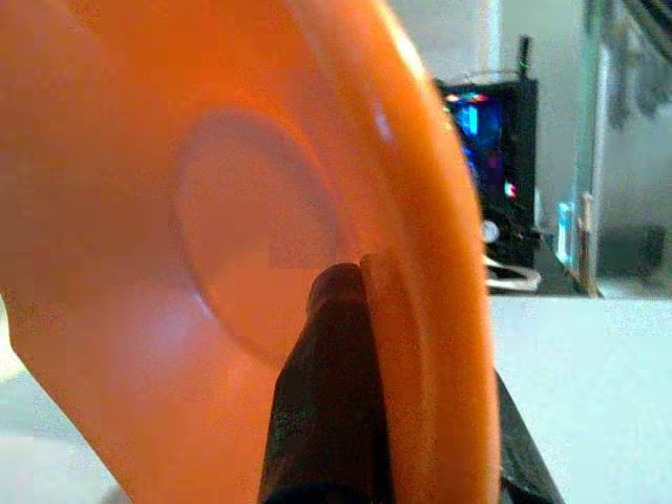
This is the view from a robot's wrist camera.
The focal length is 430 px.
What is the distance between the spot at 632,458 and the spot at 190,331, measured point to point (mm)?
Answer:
A string stretched from the spot at 632,458 to the spot at 190,331 would measure 391 millimetres.
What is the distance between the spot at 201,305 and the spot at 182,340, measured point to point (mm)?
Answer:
A string stretched from the spot at 201,305 to the spot at 182,340 would measure 16 millimetres.
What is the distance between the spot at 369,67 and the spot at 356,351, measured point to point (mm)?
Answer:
A string stretched from the spot at 369,67 to the spot at 356,351 would measure 39 millimetres.
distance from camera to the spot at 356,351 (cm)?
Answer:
From the viewpoint of this photo, the spot at 356,351 is 6.3 centimetres away.
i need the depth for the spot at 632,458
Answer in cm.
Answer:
In this image, the depth of the spot at 632,458 is roughly 36.0 centimetres.
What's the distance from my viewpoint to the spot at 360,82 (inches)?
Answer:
From the lens, the spot at 360,82 is about 2.1 inches away.
